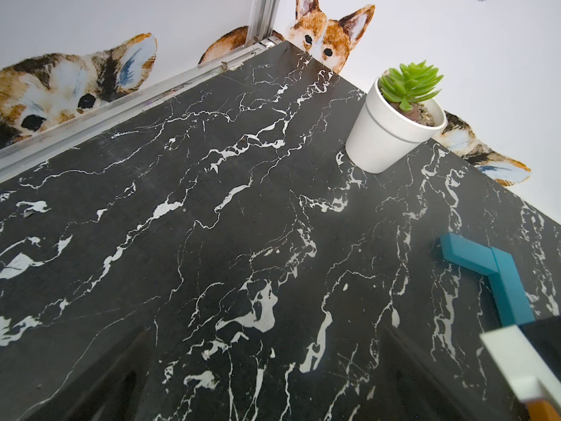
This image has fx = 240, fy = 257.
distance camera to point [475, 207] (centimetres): 37
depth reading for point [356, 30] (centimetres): 42
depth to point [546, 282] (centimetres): 33
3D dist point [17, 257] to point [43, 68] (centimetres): 19
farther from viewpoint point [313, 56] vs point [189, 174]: point [313, 56]
